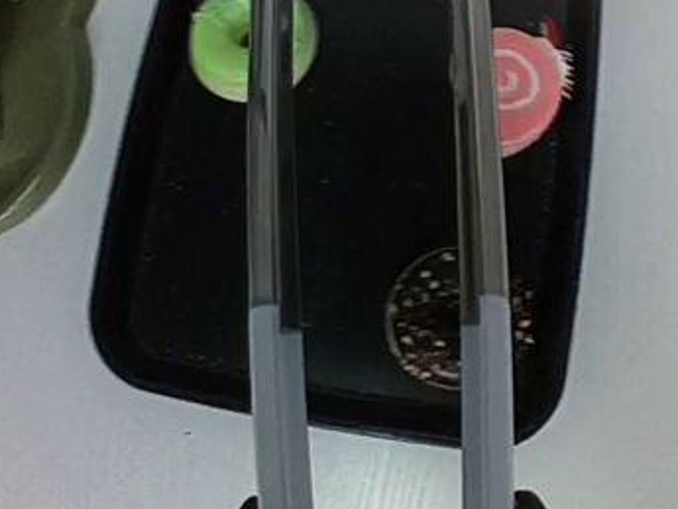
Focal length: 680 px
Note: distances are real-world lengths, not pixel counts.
[request] How much distance lies between the spot at pixel column 376, row 73 and the spot at pixel column 616, row 325, point to point?
[reply] The segment joining the spot at pixel column 376, row 73 and the spot at pixel column 616, row 325 has a length of 18.6 centimeters.
[request] How much distance lies between the spot at pixel column 315, row 173 and the spot at pixel column 421, row 382, point to point?
[reply] The segment joining the spot at pixel column 315, row 173 and the spot at pixel column 421, row 382 has a length of 12.1 centimeters.
[request] How much distance lies between the spot at pixel column 52, row 213 and the spot at pixel column 297, row 494, point to point?
[reply] The segment joining the spot at pixel column 52, row 213 and the spot at pixel column 297, row 494 has a length of 33.3 centimeters.
[request] camera to the spot at pixel column 376, row 73 distance pls
[reply] From the viewpoint of this photo, the spot at pixel column 376, row 73 is 35.6 centimeters away.
[request] How far into the scene is the spot at pixel column 52, row 213, counting from the camera?
[reply] From the look of it, the spot at pixel column 52, row 213 is 37.0 centimeters from the camera.
[request] What depth would a depth sensor at the camera report for the spot at pixel column 297, row 494?
[reply] From the lens, the spot at pixel column 297, row 494 is about 8.3 centimeters away.
[request] Give me the depth of the spot at pixel column 421, row 382.
[reply] Relative to the camera, the spot at pixel column 421, row 382 sits at a depth of 33.6 centimeters.
[request] Tell me how far into the scene the spot at pixel column 382, row 16 sits, measured from the camera.
[reply] Along the camera's viewing axis, the spot at pixel column 382, row 16 is 35.8 centimeters out.
